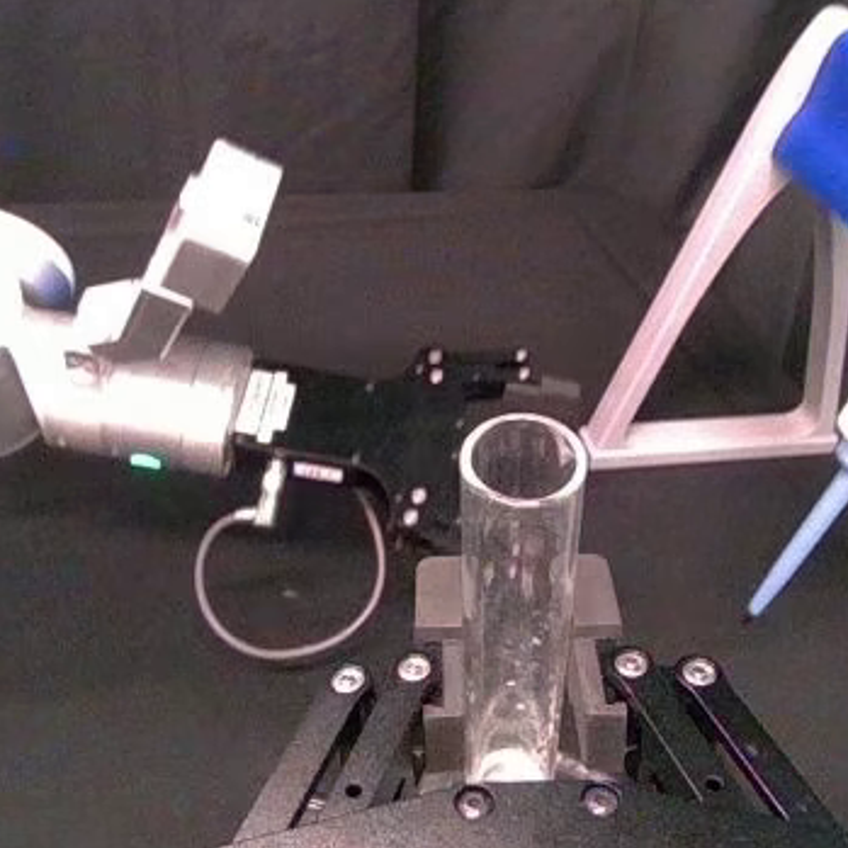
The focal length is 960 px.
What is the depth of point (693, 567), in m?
0.523
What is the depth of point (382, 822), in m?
0.098
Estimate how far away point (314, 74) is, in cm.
76.6
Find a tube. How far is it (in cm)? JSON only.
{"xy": [521, 462], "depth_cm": 13.7}
